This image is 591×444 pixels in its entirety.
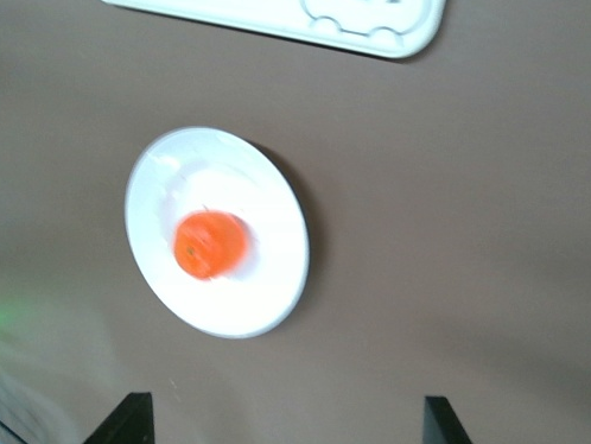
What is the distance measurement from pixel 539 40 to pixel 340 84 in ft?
0.55

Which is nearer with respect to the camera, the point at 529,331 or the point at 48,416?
the point at 529,331

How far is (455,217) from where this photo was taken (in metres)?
0.40

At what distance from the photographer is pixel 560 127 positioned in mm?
353

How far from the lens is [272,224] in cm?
48.0

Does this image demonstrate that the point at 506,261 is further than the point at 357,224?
No

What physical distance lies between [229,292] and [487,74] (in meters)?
0.34

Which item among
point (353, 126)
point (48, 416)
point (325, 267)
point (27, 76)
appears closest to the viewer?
point (353, 126)

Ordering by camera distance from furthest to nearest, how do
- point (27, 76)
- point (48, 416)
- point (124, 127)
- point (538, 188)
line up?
point (48, 416), point (27, 76), point (124, 127), point (538, 188)

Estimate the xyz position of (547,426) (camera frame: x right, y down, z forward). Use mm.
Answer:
(236, 192, 407)

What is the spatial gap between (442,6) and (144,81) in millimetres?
322

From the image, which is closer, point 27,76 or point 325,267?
point 325,267

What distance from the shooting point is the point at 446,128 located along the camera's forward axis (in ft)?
1.28

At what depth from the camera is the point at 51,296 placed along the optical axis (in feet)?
2.23

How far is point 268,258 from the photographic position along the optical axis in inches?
19.37

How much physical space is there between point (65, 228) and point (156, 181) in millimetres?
208

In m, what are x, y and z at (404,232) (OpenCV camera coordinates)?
(0.102, 0.010, 0.428)

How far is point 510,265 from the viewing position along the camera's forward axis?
0.39 metres

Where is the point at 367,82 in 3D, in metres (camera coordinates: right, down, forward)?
(0.065, -0.125, 0.413)

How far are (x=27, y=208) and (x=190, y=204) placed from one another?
29.1cm

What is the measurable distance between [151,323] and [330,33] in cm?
41.8

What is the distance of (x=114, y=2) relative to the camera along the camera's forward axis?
50.5cm

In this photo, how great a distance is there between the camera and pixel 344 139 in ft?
1.42
